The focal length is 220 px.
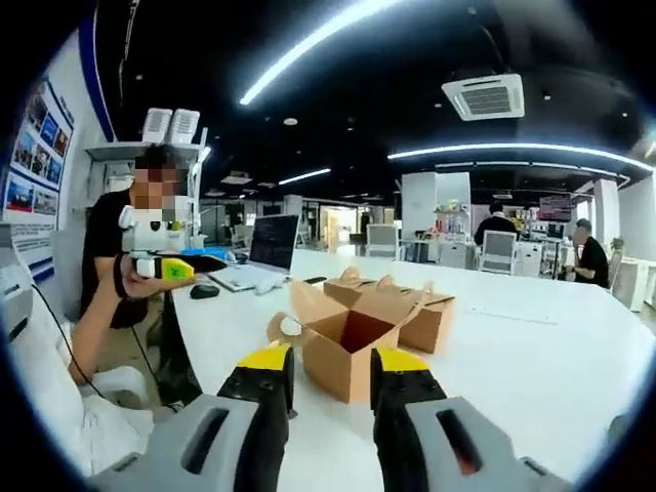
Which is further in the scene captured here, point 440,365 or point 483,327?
point 483,327

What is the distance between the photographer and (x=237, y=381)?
66 mm

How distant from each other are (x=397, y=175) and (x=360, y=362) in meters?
5.84

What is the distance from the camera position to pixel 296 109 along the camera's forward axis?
2.65m

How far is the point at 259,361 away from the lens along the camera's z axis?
0.274 ft

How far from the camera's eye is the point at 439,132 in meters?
2.93

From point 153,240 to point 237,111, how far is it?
321.8 centimetres

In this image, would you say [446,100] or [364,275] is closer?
[364,275]

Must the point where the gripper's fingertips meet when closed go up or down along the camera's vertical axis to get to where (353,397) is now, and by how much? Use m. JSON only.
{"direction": "down", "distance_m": 0.132}

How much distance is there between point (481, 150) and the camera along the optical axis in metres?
3.28

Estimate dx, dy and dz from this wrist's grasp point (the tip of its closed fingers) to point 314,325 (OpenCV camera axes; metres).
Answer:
(-0.036, 0.055, 0.162)

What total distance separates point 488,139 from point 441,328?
4011 mm

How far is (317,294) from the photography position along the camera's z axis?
35.1cm

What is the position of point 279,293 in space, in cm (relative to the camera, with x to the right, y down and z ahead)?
(-16.6, 14.7, 66.0)

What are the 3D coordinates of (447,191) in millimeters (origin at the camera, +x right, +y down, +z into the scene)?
(2213, -1075, 3629)

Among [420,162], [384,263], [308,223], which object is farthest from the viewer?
[308,223]

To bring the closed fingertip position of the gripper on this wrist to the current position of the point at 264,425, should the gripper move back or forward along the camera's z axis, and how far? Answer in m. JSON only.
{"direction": "back", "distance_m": 0.079}

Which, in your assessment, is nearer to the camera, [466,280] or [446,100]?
[466,280]

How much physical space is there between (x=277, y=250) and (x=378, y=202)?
4901 mm

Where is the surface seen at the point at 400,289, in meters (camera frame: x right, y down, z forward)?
(0.143, 0.089, 0.431)

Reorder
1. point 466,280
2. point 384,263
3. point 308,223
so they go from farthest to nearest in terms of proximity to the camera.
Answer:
point 308,223
point 384,263
point 466,280

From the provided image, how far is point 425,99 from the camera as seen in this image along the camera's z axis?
213.0cm

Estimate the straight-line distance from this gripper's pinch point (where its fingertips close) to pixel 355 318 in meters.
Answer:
0.21

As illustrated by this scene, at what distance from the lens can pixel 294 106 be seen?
8.392ft

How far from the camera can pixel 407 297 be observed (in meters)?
0.38

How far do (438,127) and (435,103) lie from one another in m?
0.70

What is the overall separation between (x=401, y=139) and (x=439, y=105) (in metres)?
1.31
